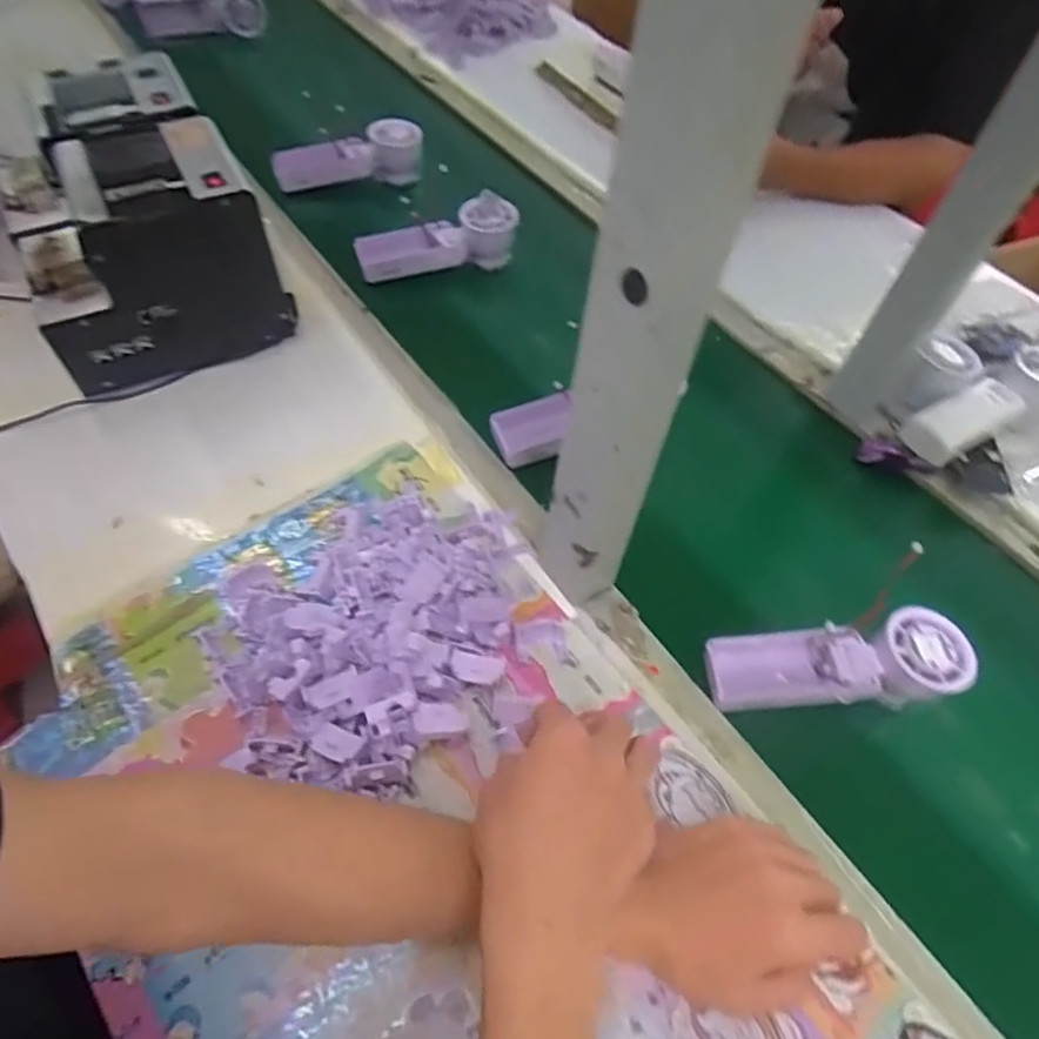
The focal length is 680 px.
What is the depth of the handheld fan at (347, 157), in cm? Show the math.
Opposite edges: (270, 160), (423, 148)
True size ≈ 19.7 cm
Size in the image = √((423 − 270)² + (160 − 148)²) = 153 px
Depth = focal length × true size / size in the image = 680 × 19.7 / 153 = 87.6 cm
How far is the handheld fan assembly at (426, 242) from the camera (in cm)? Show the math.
Opposite edges: (363, 277), (519, 218)
True size ≈ 18.6 cm
Size in the image = √((519 − 363)² + (277 − 218)²) = 167 px
Depth = focal length × true size / size in the image = 680 × 18.6 / 167 = 75.7 cm
